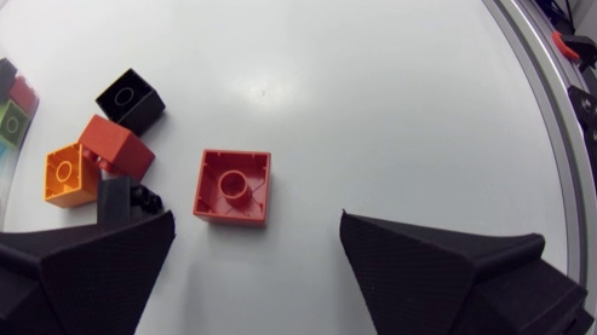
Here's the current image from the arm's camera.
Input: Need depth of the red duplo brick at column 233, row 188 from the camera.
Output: From the lens, the red duplo brick at column 233, row 188 is about 12.9 centimeters away.
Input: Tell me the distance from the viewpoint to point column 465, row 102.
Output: The scene depth at point column 465, row 102 is 17.1 centimeters.
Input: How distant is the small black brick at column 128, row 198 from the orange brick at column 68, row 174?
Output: Going straight from the orange brick at column 68, row 174 to the small black brick at column 128, row 198 covers 6.3 centimeters.
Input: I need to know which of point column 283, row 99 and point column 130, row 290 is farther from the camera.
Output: Measured from the camera, the farther of point column 283, row 99 and point column 130, row 290 is point column 283, row 99.
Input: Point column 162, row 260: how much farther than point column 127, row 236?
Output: Measured from the camera, point column 162, row 260 sits behind point column 127, row 236 by 2.4 centimeters.
